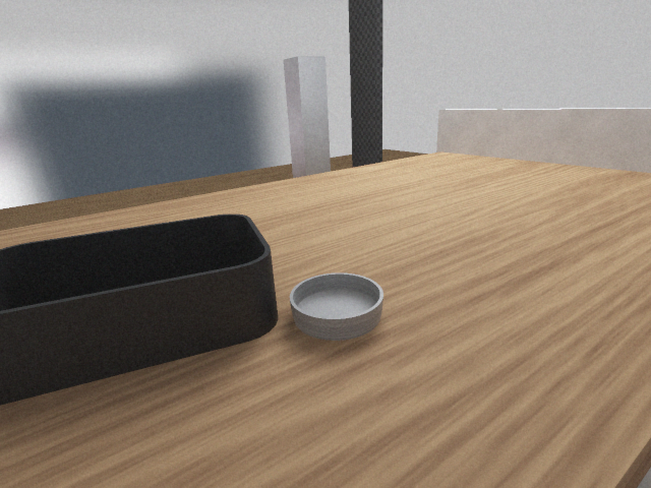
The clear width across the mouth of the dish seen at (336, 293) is 7 cm.
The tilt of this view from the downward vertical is 69°.
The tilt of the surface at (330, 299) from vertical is 90°.
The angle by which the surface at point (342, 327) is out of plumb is 5°.
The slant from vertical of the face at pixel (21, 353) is 0°.
